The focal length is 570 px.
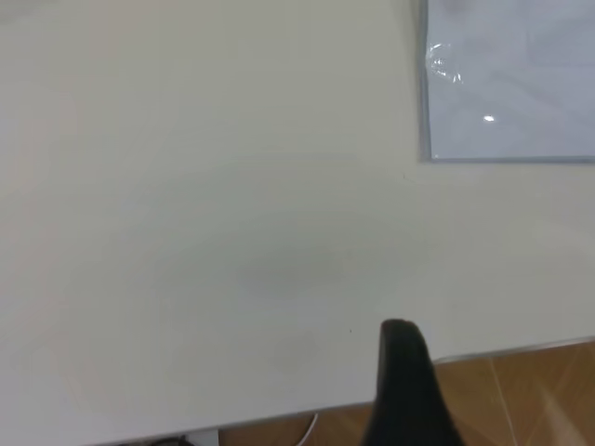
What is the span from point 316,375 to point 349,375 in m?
0.026

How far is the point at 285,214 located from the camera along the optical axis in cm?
52.6

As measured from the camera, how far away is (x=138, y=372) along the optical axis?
0.466 m

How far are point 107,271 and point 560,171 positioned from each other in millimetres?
426

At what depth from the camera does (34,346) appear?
47.7 centimetres

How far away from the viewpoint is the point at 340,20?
24.61 inches

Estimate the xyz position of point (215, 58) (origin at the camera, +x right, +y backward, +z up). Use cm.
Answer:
(-9.4, -60.5, 18.2)

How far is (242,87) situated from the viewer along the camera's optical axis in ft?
1.930

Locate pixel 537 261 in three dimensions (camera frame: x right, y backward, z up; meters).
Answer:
(0.205, -0.503, -0.028)

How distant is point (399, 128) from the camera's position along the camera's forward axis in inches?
22.23

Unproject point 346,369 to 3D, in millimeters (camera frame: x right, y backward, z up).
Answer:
(35, -464, -114)

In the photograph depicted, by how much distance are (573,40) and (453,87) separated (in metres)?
0.143

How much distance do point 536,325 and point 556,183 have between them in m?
0.142

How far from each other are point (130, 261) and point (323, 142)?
0.213m

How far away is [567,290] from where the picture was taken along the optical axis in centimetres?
49.1

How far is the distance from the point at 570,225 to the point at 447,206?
10.9cm

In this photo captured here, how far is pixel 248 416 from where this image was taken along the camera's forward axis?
0.450 metres

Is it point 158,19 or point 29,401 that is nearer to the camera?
point 29,401

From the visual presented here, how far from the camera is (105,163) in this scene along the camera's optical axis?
0.552 metres
